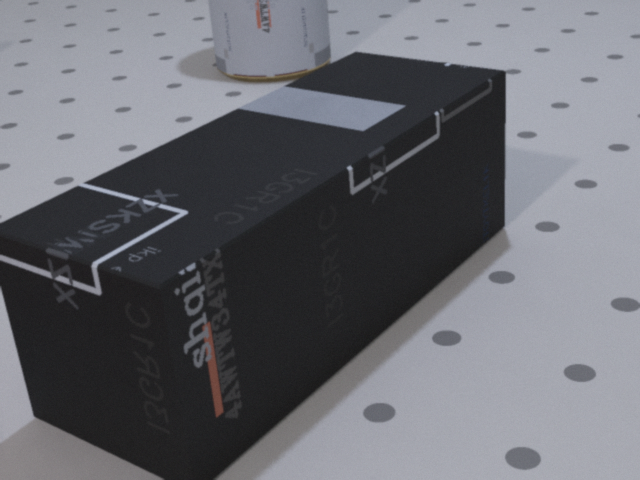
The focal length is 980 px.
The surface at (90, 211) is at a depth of 28.7 cm.
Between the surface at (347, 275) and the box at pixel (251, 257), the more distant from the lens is the surface at (347, 275).
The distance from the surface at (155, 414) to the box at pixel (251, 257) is 5.0 cm.
